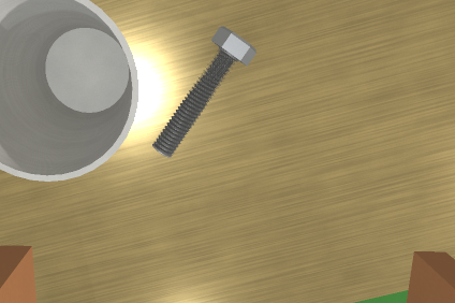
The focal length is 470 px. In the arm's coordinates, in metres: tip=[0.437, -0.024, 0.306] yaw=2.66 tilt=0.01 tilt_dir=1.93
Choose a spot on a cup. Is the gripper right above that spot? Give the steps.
Cup: at (40, 82)
Where the gripper would land: (196, 128)
Offset right in the image: about -0.103 m
Offset up in the image: about 0.032 m
Image right, in the arm's axes = (cos(yaw), sin(yaw)) = (cos(2.66), sin(2.66)) = (-0.886, 0.463)
Image up, in the arm's axes = (-sin(yaw), cos(yaw)) = (-0.463, -0.886)
Move = offset right * image right + offset up * image up = -0.103 * (-0.886, 0.463) + 0.032 * (-0.463, -0.886) = (0.076, -0.076) m
Goal = tip + move = (0.437, -0.024) + (0.076, -0.076) = (0.513, -0.100) m
Length of the move = sqrt(0.076^2 + (-0.076)^2) = 0.107 m
Lined up (within 0.02 m)? 0.107 >= 0.02, so no
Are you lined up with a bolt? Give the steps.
Bolt: at (204, 89)
Where the gripper would land: (196, 128)
Offset right in the image: about 0.004 m
Offset up in the image: about 0.029 m
Image right, in the arm's axes = (cos(yaw), sin(yaw)) = (cos(2.66), sin(2.66)) = (-0.886, 0.463)
Image up, in the arm's axes = (-sin(yaw), cos(yaw)) = (-0.463, -0.886)
Move = offset right * image right + offset up * image up = 0.004 * (-0.886, 0.463) + 0.029 * (-0.463, -0.886) = (-0.017, -0.024) m
Goal = tip + move = (0.437, -0.024) + (-0.017, -0.024) = (0.420, -0.048) m
Length of the move = sqrt((-0.017)^2 + (-0.024)^2) = 0.029 m
Lined up (within 0.02 m)? 0.029 >= 0.02, so no
